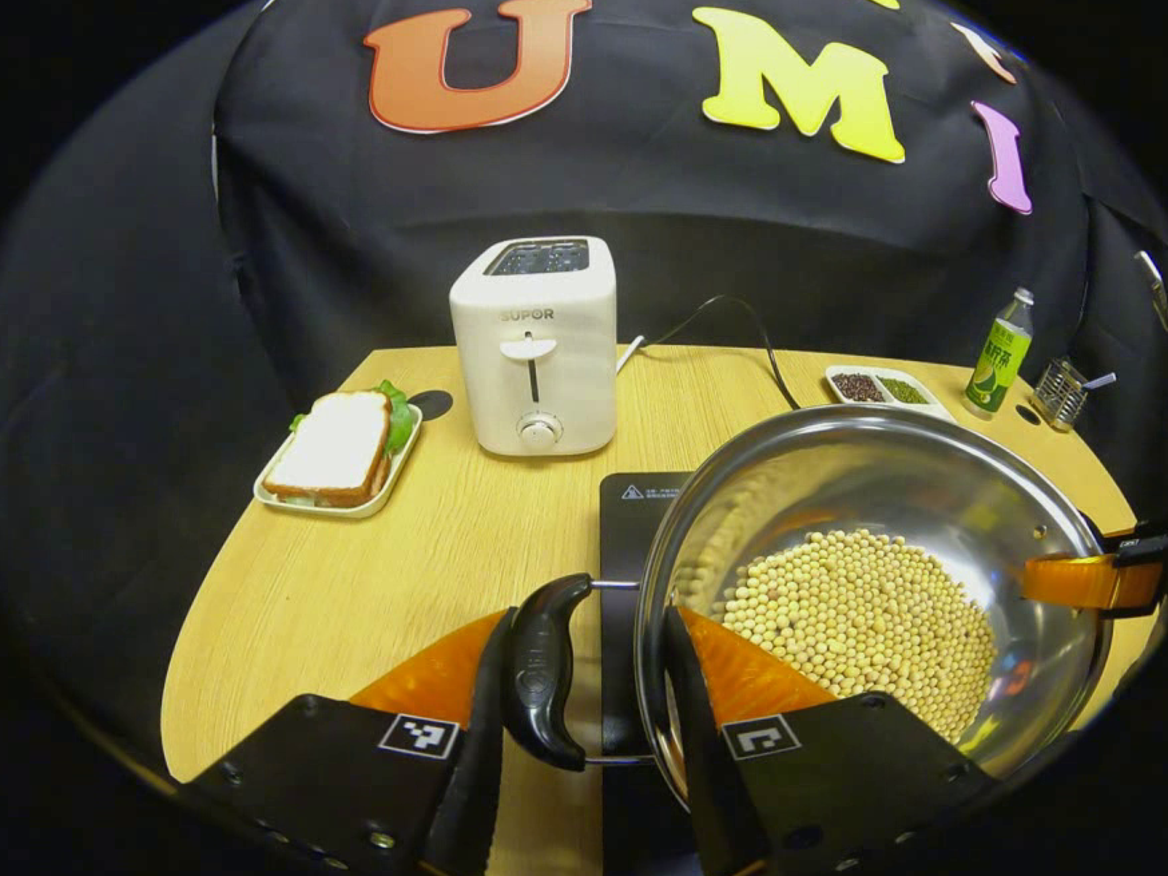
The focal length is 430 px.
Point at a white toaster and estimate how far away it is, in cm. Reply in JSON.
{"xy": [537, 289], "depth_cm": 25.9}
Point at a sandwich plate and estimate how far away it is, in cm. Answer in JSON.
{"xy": [270, 500], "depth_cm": 26.4}
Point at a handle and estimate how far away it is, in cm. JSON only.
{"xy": [537, 637], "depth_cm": 11.6}
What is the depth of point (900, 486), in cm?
20.2
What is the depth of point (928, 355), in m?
0.608
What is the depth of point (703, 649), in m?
0.106
